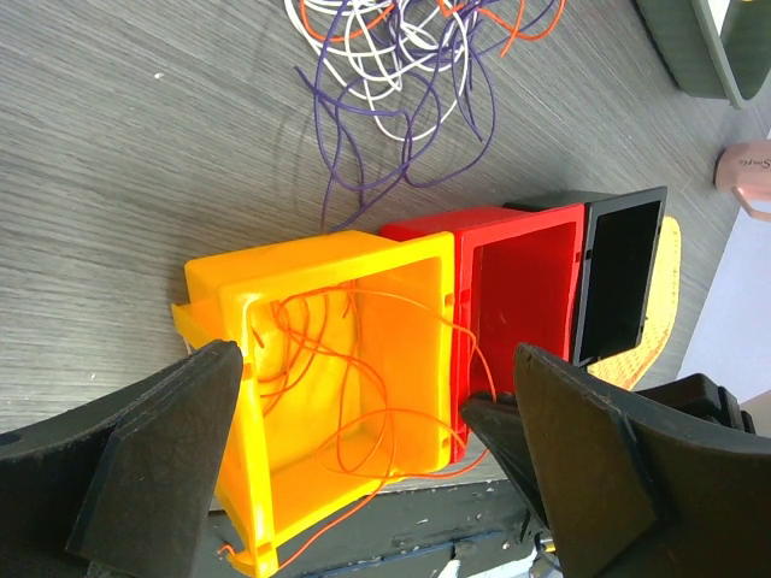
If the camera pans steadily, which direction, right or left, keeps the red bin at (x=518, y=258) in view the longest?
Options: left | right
right
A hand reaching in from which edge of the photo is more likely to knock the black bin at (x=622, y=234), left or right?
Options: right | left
right
